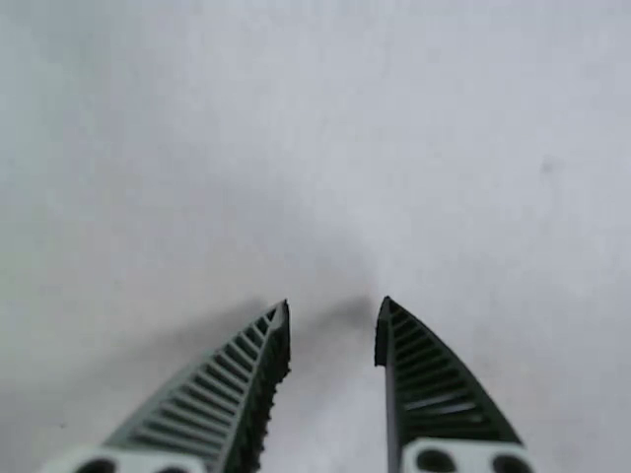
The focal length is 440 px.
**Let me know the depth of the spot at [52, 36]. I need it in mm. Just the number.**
125

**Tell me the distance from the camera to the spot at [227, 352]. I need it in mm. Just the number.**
98

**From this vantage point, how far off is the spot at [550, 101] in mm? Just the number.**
132

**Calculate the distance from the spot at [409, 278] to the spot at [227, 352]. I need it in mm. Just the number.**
57

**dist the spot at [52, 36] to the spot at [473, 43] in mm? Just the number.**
120

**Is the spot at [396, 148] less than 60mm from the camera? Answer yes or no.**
no

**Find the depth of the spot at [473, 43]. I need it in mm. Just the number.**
132

